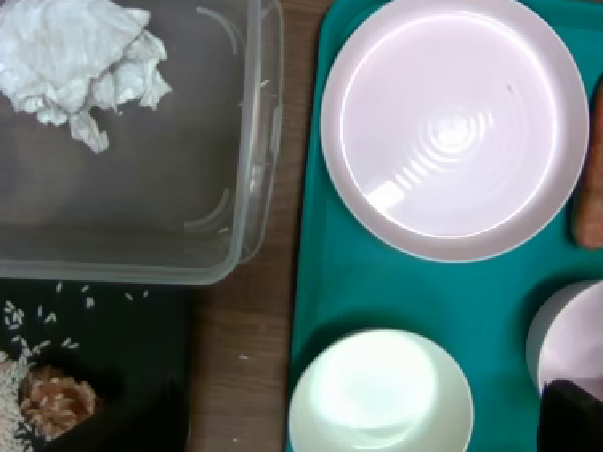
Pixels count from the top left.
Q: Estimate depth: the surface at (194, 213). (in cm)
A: Somewhere near 36.9 cm.
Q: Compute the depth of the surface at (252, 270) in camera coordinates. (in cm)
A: 37.5 cm from the camera.
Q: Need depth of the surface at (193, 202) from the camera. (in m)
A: Close to 0.368 m.
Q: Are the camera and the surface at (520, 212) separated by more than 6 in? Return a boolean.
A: true
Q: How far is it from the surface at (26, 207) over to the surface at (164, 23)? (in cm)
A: 15.3 cm
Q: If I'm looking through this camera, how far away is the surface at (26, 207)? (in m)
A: 0.369 m or so.
